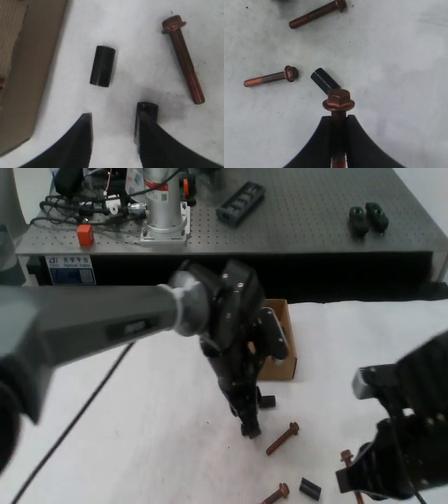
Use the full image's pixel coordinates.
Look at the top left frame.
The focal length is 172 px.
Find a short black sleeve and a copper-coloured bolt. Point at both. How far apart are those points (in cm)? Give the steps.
Short black sleeve: at (102, 66), depth ≈ 14.3 cm
Copper-coloured bolt: at (183, 59), depth ≈ 14.0 cm
Difference across the image ≈ 6.6 cm
Depth difference = 14.3 − 14.0 = 0.3 cm
Distance = √(difference across the image² + depth difference²) = √(6.6² + 0.3²) = 6.6 cm
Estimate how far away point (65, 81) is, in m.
0.163
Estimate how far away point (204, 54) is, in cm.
14.6
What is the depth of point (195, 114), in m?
0.146
